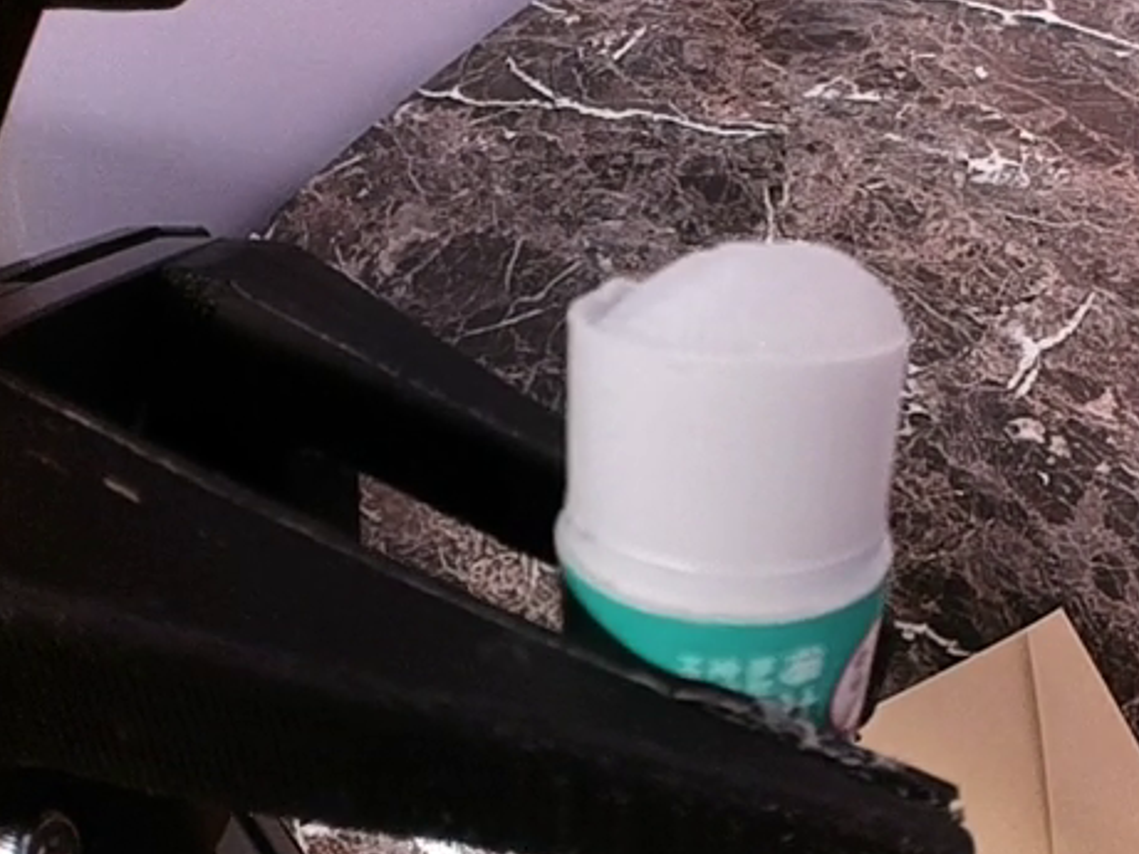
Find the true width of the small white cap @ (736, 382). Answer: About 21 mm.
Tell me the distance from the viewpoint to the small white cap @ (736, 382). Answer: Close to 49 mm.
